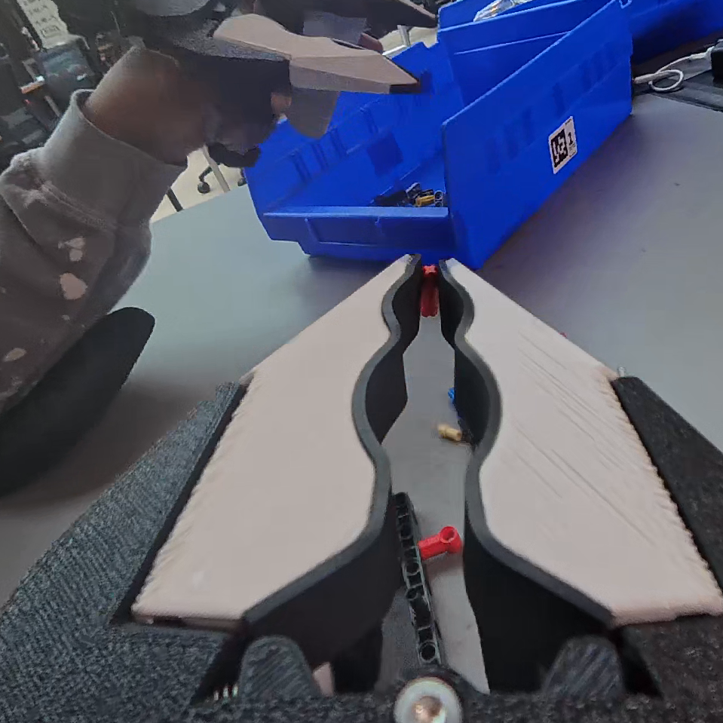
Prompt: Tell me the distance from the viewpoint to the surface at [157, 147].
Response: 38 centimetres.

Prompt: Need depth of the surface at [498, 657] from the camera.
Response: 20 centimetres.

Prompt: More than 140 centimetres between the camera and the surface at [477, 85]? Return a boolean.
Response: False

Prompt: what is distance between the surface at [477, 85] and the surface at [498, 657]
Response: 57 centimetres.

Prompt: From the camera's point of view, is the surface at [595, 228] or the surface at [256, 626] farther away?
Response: The surface at [595, 228].

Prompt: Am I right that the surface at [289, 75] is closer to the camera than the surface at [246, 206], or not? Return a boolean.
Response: True

